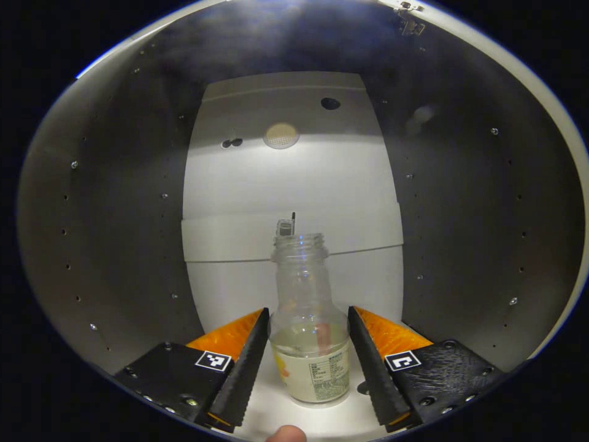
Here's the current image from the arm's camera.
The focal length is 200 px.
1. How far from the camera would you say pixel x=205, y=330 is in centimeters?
~18.4cm
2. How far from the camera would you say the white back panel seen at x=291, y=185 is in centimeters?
~19.4cm
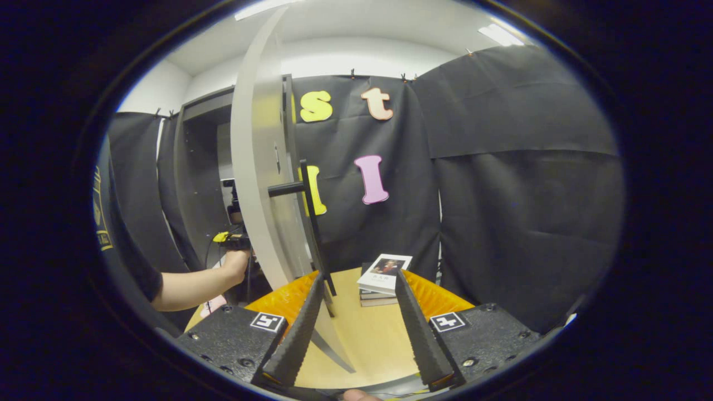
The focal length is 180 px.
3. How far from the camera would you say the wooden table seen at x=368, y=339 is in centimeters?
~41.9cm
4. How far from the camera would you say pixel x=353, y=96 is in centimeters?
~96.6cm
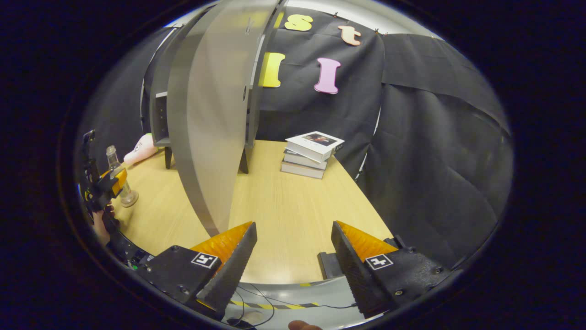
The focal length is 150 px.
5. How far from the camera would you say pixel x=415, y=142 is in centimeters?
~61.8cm
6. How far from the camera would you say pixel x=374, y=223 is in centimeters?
~35.9cm
